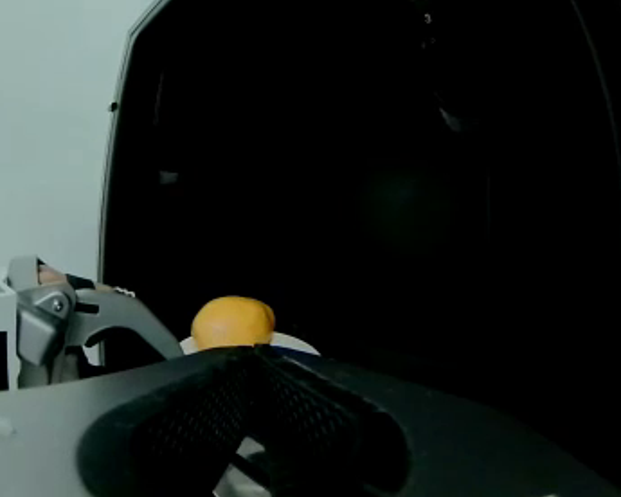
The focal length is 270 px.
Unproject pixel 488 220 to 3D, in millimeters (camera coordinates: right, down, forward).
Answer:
(222, -30, 318)

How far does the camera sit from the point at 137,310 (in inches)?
6.25

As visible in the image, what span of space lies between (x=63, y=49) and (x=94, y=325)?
56.8cm

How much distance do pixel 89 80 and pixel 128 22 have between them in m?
0.18

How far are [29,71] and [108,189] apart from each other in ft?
1.29

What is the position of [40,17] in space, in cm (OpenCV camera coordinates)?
(-49.5, -44.1, 24.7)

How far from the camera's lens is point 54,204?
34.7 cm

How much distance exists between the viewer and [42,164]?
1.047 feet

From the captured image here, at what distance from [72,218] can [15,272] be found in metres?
0.37

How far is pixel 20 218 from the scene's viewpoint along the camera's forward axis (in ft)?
0.99

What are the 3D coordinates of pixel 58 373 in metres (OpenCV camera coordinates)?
(-0.141, 0.079, 0.111)

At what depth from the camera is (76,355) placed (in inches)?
4.88

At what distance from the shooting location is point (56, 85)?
1.026ft

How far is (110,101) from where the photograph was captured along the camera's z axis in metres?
0.40

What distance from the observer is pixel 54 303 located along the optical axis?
10.6 cm

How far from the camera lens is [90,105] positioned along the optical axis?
373 millimetres
